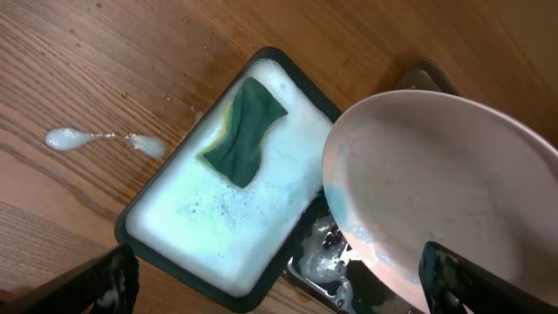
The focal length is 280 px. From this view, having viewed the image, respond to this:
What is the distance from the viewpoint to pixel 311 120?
381 millimetres

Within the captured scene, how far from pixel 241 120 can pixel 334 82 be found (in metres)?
0.150

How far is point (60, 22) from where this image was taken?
11.07 inches

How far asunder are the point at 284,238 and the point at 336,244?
0.087 metres

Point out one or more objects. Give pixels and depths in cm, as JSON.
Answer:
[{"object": "soap tub", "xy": [122, 231], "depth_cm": 30.4}, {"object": "green sponge", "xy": [246, 131], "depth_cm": 34.1}]

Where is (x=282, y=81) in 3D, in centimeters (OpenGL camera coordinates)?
(0.4, 9.8, -36.4)

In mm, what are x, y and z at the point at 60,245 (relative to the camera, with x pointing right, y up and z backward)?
(-226, -90, -289)

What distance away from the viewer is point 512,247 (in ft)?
0.571

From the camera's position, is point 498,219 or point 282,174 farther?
point 282,174

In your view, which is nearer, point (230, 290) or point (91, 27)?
point (91, 27)

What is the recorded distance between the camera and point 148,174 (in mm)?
316

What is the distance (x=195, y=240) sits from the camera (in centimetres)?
33.1

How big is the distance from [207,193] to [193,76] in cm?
13.8

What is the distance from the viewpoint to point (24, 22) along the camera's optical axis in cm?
27.1

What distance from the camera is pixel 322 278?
0.401 metres

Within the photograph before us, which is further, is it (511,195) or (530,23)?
(530,23)

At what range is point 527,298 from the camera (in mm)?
60
